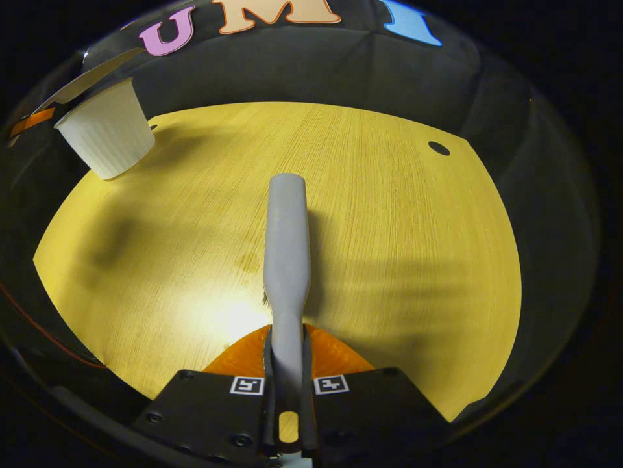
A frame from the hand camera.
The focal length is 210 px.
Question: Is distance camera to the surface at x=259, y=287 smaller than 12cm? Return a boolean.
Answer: false

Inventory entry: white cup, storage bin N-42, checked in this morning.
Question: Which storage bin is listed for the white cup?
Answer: The white cup is listed under storage bin N-42.

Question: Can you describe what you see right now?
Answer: My gripper is holding a long grey object over a yellow wood-grain table, with a white cup to the left and colorful letters on a dark backdrop behind.

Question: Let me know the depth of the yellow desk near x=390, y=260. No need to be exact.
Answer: ~18cm

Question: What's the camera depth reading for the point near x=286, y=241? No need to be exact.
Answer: ~13cm

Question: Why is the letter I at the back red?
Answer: The letter I is actually blue, not red.

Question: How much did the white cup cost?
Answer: I can't tell its price.

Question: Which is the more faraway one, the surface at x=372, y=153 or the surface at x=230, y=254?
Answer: the surface at x=372, y=153

